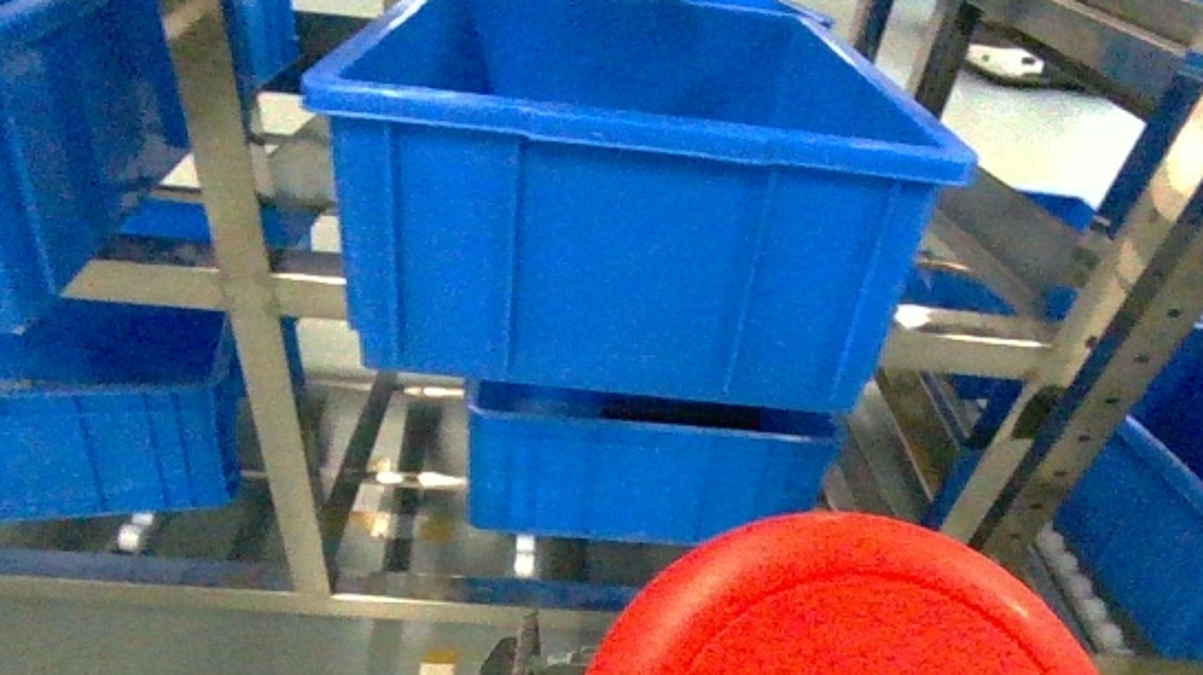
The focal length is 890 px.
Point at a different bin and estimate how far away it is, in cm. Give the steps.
Pixel: (603, 190)
Opposite edges: (336, 161), (924, 223)
Size in the image = sqrt((924 - 336)^2 + (223 - 161)^2) = 591 px
Actual size ≈ 32.3 cm
Distance = focal length * actual size / size in the image = 890 * 32.3 / 591 = 48.6 cm
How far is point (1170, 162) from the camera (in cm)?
63.8
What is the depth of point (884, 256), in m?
0.509
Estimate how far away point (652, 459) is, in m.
0.999
